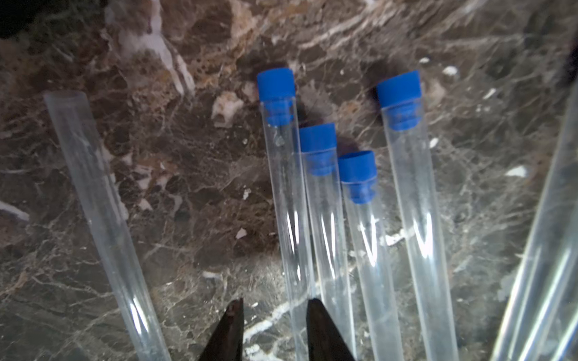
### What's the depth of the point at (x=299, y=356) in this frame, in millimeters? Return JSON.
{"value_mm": 130}

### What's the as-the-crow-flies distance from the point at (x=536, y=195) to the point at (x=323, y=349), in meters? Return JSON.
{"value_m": 0.121}

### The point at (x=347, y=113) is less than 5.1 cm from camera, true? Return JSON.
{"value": false}

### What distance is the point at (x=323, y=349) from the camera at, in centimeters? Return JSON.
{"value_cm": 7.0}

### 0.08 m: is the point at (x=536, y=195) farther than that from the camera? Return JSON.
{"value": true}

